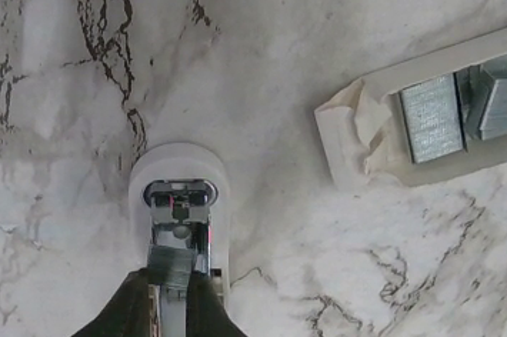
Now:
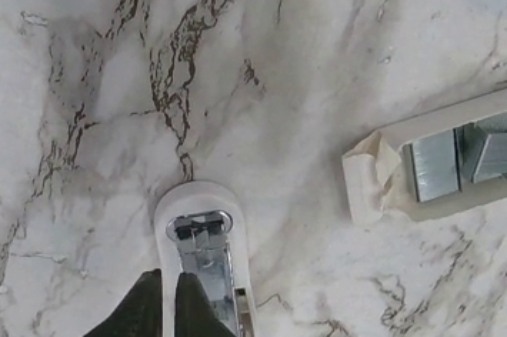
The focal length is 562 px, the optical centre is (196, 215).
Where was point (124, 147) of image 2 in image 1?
[62, 104]
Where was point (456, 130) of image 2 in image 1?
[457, 75]
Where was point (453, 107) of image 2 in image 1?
[455, 47]
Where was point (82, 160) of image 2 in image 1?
[16, 119]
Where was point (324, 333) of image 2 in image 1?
[316, 309]
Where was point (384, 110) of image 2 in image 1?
[369, 53]
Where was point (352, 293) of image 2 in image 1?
[344, 266]
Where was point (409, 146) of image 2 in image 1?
[397, 96]
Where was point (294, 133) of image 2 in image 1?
[260, 83]
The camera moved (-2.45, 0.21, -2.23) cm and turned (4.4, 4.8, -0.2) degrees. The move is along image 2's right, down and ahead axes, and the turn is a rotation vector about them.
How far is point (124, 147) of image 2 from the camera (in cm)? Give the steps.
Match in image 1: (62, 104)
Lens distortion: small
With the camera's turn undone = (62, 104) rotated by (-4.4, -4.8, 0.2) degrees = (13, 146)
Parallax in x = 13 - 124 = -111 px
Pixels from centre = 13 - 196 = -183 px
Depth = (focal length * move right - pixels from centre * move ahead) / parallax = (562 * (-2.45) - (-183) * (-2.23)) / (-111) = (-1376.9 - 408.09) / (-111) = -1784.99 / (-111) = 16.1 cm
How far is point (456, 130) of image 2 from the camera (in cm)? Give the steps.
Match in image 1: (457, 75)
Lens distortion: small
With the camera's turn undone = (457, 75) rotated by (-4.4, -4.8, 0.2) degrees = (399, 125)
Parallax in x = 399 - 456 = -57 px
Pixels from centre = 399 - 196 = 203 px
Depth = (focal length * move right - pixels from centre * move ahead) / parallax = (562 * (-2.45) - 203 * (-2.23)) / (-57) = (-1376.9 - (-452.69)) / (-57) = -924.21 / (-57) = 16.2 cm
